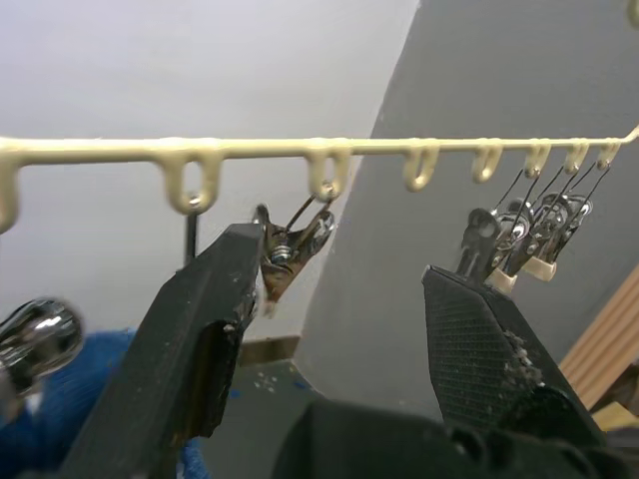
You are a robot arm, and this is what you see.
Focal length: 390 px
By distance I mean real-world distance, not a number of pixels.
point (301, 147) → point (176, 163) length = 3.8 cm.
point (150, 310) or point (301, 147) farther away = Point (301, 147).
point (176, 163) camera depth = 9.6 cm.
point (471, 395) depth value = 7.6 cm.
